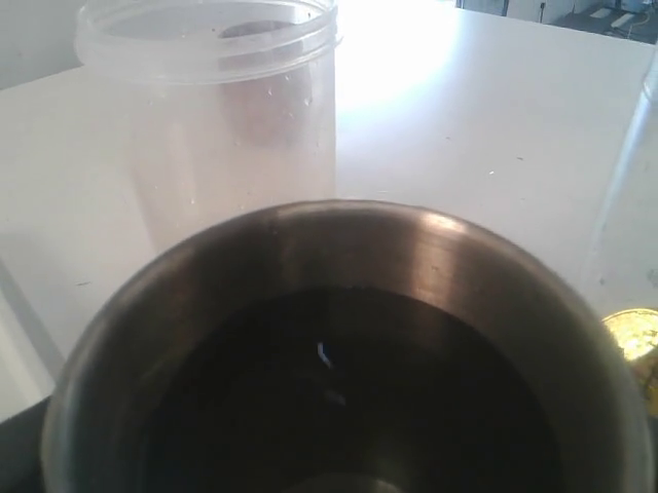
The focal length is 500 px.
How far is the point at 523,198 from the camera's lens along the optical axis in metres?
0.324

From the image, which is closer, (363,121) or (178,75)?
(178,75)

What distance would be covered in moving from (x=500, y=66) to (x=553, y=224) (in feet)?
0.886

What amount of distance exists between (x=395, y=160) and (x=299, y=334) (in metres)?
0.259

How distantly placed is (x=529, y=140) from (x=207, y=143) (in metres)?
0.288

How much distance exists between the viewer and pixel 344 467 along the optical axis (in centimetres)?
14.3

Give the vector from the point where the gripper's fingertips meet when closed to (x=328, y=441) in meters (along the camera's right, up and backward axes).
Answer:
(-0.002, -0.028, -0.020)

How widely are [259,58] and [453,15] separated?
1.902 ft

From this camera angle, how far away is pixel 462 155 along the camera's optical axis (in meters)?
0.371

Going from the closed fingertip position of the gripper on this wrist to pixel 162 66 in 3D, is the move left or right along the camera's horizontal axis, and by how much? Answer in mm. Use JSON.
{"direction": "left", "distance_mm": 54}

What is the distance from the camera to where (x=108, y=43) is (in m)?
0.167

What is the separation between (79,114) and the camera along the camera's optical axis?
43.7 cm

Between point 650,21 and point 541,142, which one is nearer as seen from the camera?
point 541,142

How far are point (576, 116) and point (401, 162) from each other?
6.51 inches

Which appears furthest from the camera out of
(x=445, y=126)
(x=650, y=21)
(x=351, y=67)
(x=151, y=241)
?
(x=650, y=21)

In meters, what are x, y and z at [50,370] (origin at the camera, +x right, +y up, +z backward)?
(-0.116, -0.061, -0.213)

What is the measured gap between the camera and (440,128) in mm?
406

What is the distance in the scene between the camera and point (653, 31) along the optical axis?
2.588m

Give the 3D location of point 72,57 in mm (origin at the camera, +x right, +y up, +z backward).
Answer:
(-272, 178, -545)

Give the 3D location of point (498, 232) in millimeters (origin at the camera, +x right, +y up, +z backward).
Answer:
(99, -5, -296)

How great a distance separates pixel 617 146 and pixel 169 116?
0.335 m

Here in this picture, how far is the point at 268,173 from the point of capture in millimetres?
195

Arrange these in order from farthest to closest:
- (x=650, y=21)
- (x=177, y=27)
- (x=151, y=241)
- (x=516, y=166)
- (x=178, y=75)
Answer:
1. (x=650, y=21)
2. (x=516, y=166)
3. (x=151, y=241)
4. (x=177, y=27)
5. (x=178, y=75)

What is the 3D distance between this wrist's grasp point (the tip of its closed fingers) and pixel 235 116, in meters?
0.093

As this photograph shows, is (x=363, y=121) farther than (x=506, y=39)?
No

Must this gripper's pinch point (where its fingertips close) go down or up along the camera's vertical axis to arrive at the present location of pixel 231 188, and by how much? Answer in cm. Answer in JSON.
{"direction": "up", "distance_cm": 4.5}

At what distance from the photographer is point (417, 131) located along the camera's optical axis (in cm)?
40.2
